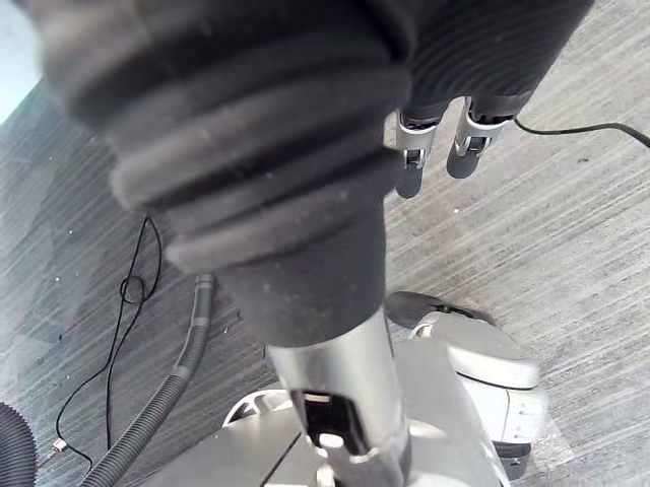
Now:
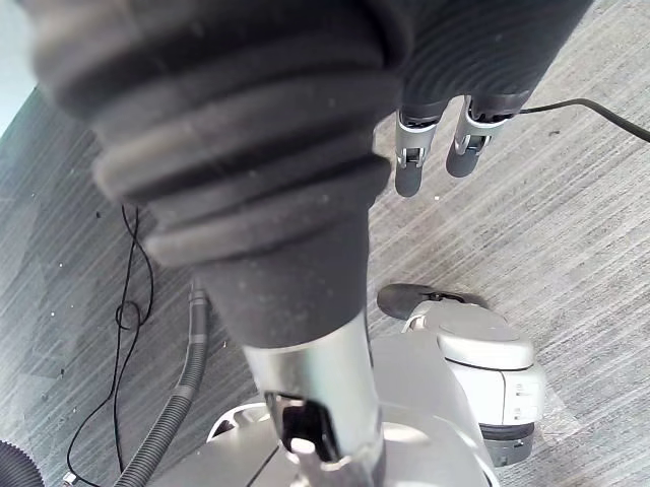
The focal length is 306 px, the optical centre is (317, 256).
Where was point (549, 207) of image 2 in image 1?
[569, 234]
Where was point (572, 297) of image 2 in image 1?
[581, 327]
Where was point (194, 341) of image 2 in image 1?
[196, 323]
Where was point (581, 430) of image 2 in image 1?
[574, 459]
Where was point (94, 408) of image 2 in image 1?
[88, 377]
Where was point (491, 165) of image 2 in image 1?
[514, 185]
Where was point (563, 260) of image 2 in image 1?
[576, 288]
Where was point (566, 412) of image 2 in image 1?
[561, 439]
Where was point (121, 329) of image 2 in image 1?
[124, 302]
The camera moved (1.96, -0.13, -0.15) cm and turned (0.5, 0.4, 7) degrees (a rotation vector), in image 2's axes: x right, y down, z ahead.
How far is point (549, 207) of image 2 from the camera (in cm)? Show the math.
Same point in image 1: (569, 234)
Lens distortion: small
With the camera's turn undone = (569, 234) rotated by (-0.5, -0.4, -7) degrees = (561, 207)
Disparity in x = 561 − 549 = 12 px
Pixels from centre = 561 − 317 = 244 px
Depth = (focal length × move right − pixels from centre × move ahead) ÷ disparity = (306 × 1.96 − 244 × (-0.15)) ÷ 12 = (599.76 − (-36.6)) ÷ 12 = 636.36 ÷ 12 = 53.0 cm
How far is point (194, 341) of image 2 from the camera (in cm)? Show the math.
Same point in image 1: (196, 323)
Lens distortion: small
With the camera's turn undone = (196, 323) rotated by (-0.5, -0.4, -7) degrees = (203, 340)
Disparity in x = 203 − 194 = 9 px, too small to triangulate
Depth ≈ 72.8 cm
